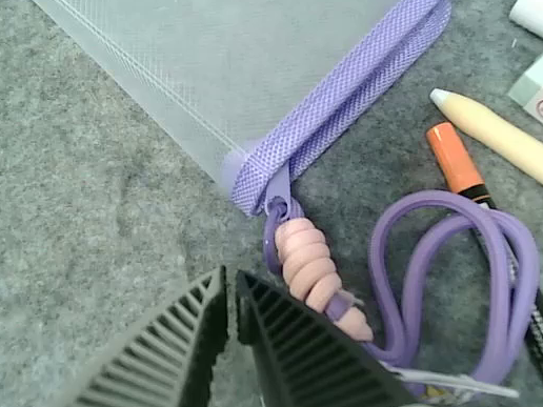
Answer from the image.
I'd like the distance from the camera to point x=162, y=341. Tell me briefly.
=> In camera coordinates, point x=162, y=341 has a depth of 10.2cm.
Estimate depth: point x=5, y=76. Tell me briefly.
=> The camera is separated from point x=5, y=76 by 19.8cm.
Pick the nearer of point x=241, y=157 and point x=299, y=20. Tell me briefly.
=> Looking at point x=241, y=157 and point x=299, y=20, what sits nearer the lens is point x=241, y=157.
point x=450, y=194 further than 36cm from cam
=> No
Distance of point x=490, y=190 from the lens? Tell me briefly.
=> Point x=490, y=190 sits 17.1cm from the camera.
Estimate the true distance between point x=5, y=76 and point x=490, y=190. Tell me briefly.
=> The estimated distance from point x=490, y=190 to point x=5, y=76 is 19.8cm.
